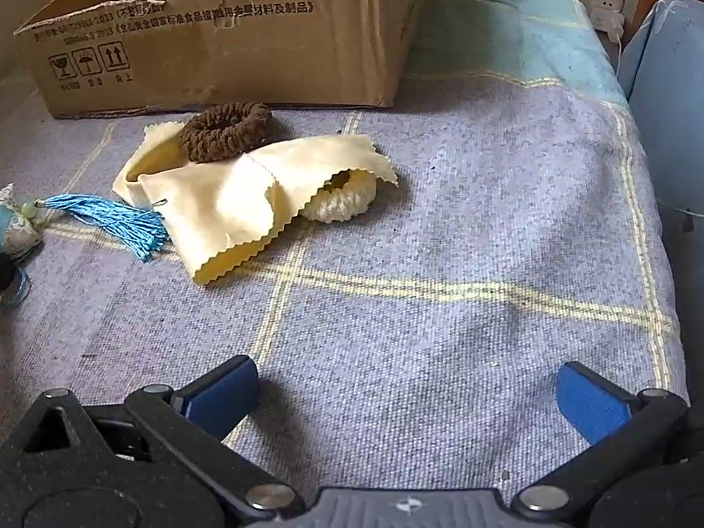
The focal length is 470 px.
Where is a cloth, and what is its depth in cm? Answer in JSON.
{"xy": [238, 202], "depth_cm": 18.6}
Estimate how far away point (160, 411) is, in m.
0.08
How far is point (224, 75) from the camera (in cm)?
22.4
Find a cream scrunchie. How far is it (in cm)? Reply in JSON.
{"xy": [344, 199], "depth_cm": 18.8}
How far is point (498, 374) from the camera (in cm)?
15.2
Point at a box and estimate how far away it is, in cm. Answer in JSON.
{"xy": [225, 33], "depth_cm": 20.3}
